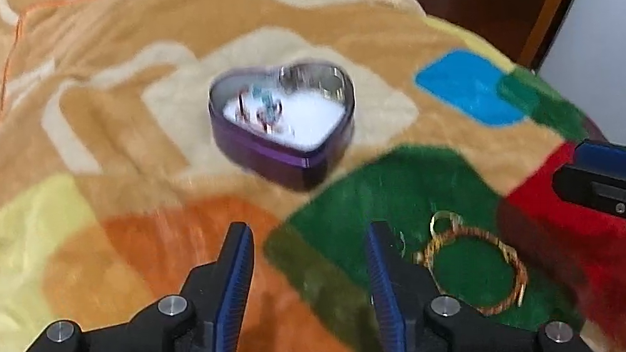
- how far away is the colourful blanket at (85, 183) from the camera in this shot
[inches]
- About 7.3 inches.
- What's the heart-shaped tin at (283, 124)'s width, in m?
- About 0.091 metres across.
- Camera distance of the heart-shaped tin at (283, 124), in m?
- I'd estimate 0.250 metres.
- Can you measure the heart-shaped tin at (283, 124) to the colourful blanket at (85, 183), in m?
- Around 0.129 metres.
